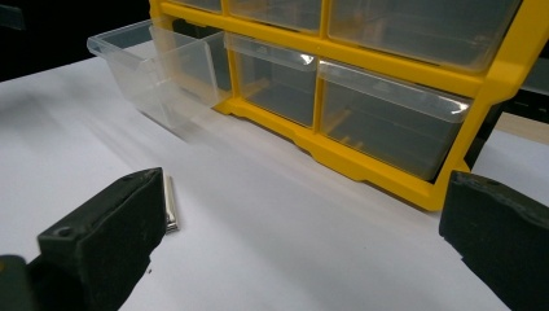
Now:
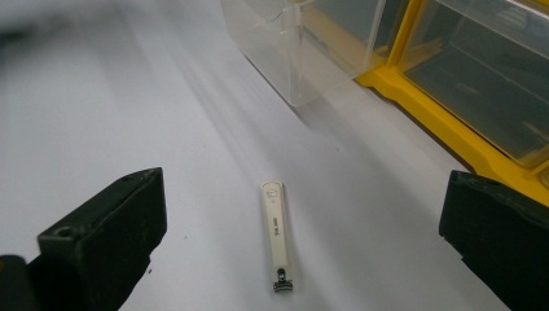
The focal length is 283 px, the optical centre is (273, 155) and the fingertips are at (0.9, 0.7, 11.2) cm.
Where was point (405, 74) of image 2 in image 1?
[246, 99]
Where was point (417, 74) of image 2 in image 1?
[254, 98]
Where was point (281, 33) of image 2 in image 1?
[157, 83]
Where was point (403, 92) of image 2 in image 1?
[247, 110]
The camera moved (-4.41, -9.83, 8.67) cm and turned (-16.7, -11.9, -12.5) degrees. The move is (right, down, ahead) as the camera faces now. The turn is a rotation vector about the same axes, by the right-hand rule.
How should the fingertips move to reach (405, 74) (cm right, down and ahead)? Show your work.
In image 1: (246, 99)
Lens distortion: small
With the camera's turn undone = (246, 99) rotated by (16.7, 11.9, 12.5) degrees = (329, 6)
Disparity in x = 329 - 405 = -76 px
Pixels from centre = 329 - 273 = 56 px
Depth = (focal length * move right - pixels from centre * move ahead) / disparity = (283 * (-4.41) - 56 * 8.67) / (-76) = (-1248.03 - 485.52) / (-76) = -1733.55 / (-76) = 22.8 cm
Right of the camera = (x - centre x) * depth / focal length = (405 - 273) * 22.8 / 283 = 10.6 cm
Down from the camera = (y - centre y) * depth / focal length = (74 - 155) * 22.8 / 283 = -6.5 cm
Offset = (right, down, depth) - fingertips = (10.6, -6.5, 22.8) - (0.9, 0.7, 11.2) = (9.7, -7.2, 11.6) cm
Would closing now pinch that exact spot? no
